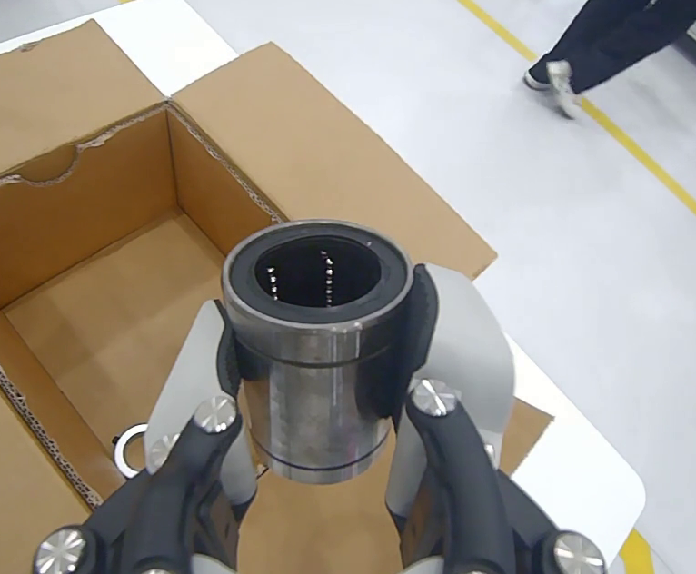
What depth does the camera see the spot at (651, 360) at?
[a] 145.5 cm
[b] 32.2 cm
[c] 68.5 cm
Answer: [a] 145.5 cm
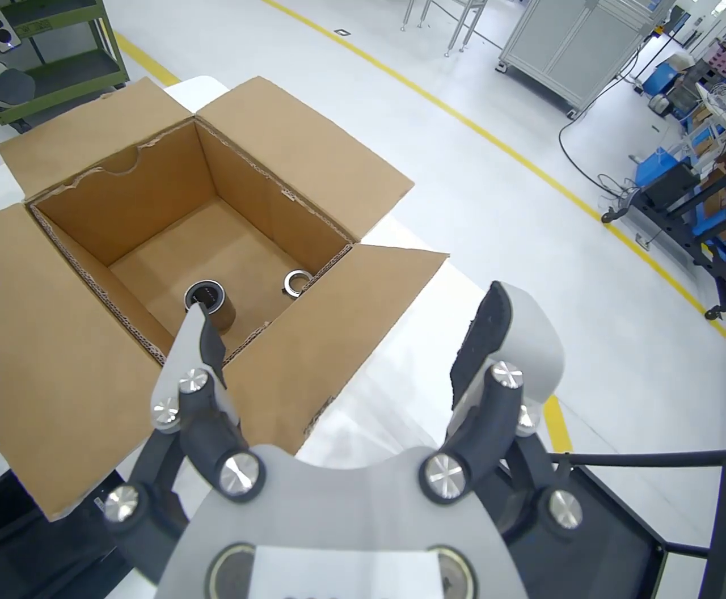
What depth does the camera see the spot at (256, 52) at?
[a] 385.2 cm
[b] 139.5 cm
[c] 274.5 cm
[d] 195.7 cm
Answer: [d] 195.7 cm
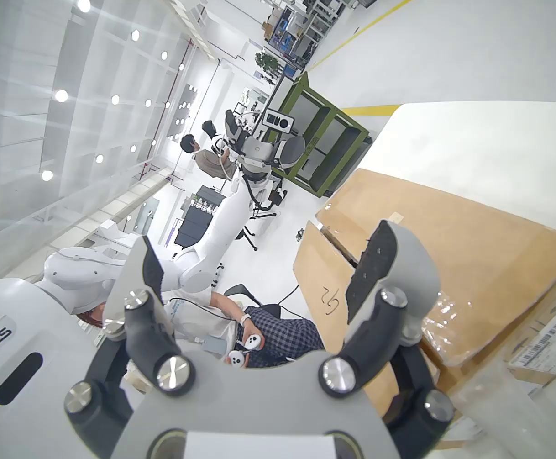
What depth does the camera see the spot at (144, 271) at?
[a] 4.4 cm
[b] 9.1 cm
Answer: [b] 9.1 cm
